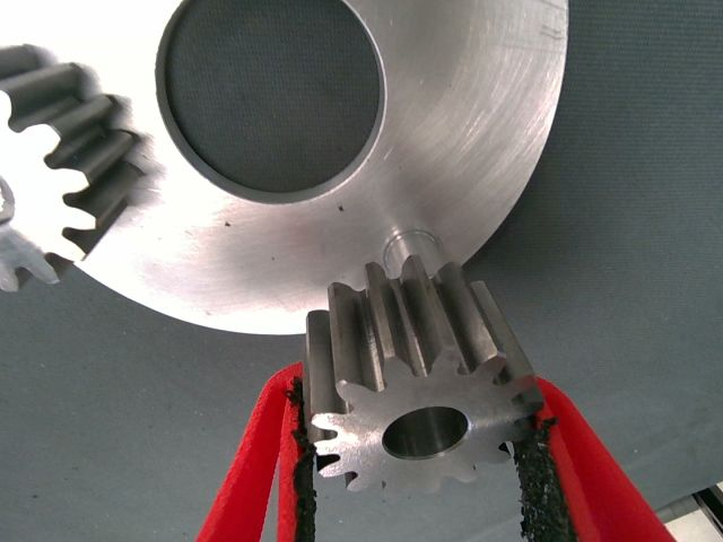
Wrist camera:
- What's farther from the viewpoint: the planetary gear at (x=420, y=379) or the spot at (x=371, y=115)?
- the spot at (x=371, y=115)
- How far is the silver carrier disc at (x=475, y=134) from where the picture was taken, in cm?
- 10.7 centimetres
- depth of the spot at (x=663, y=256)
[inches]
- 5.8 inches
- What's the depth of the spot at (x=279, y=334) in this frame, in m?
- 0.132 metres
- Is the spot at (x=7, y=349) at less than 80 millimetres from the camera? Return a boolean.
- false
